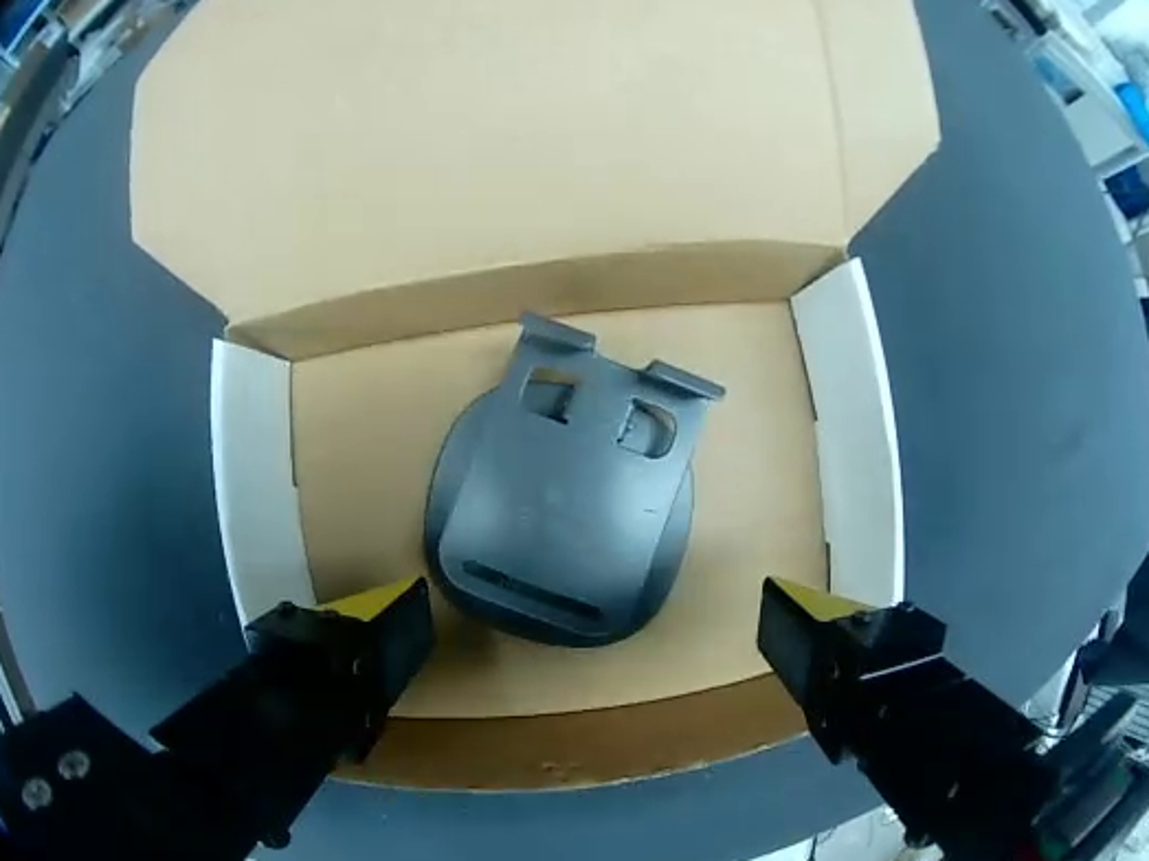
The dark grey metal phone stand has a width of eighty-five millimetres.
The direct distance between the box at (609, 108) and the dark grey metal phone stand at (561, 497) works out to one hundred six millimetres.
